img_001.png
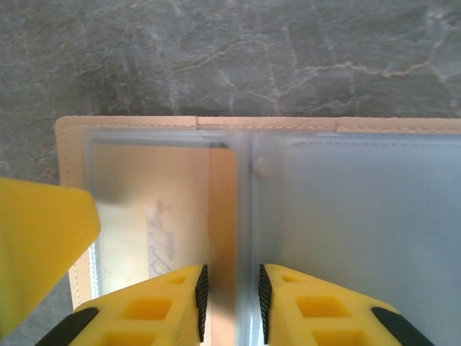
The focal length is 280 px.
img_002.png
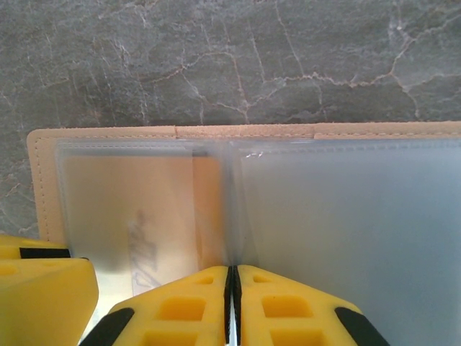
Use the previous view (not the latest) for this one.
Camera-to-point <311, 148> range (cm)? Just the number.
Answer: 8.1
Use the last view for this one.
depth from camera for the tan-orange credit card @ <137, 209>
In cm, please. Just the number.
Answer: 9.6
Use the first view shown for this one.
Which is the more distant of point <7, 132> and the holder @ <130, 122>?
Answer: point <7, 132>
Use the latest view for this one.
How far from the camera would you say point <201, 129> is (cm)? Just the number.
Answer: 8.8
